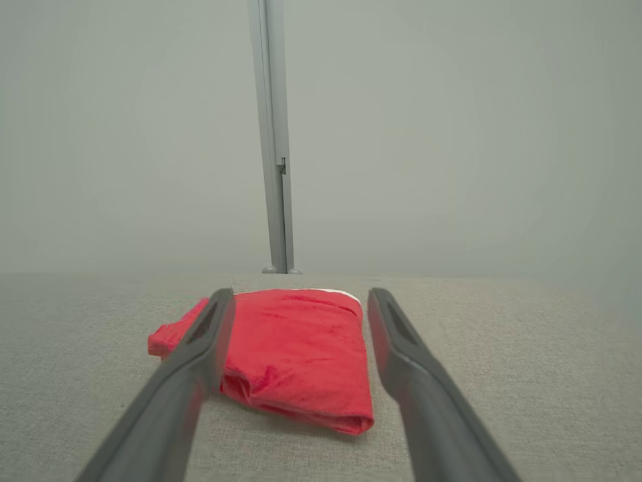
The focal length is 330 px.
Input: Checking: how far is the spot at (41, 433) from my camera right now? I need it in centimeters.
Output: 21.4 cm.
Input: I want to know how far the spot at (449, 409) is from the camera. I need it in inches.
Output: The camera is 2.6 in from the spot at (449, 409).
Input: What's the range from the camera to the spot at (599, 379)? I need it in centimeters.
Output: Approximately 27.6 cm.
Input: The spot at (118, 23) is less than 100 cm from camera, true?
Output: Yes.
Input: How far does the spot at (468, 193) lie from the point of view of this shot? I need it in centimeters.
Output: It's about 70.1 cm away.
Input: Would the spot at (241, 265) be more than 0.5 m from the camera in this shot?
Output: Yes.
